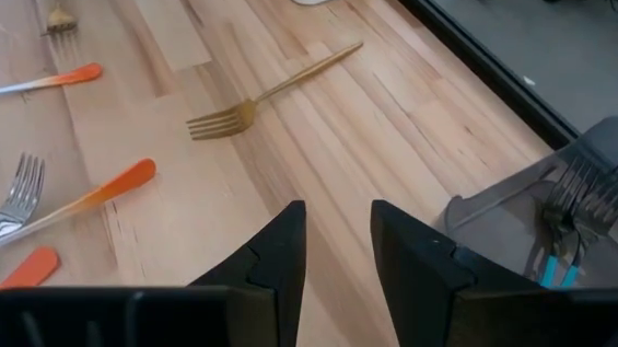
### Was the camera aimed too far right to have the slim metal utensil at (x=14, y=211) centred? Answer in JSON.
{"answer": "yes"}

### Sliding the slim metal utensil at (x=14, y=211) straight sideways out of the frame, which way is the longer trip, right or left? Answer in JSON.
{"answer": "right"}

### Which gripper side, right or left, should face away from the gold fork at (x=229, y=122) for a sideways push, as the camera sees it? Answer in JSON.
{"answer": "right"}

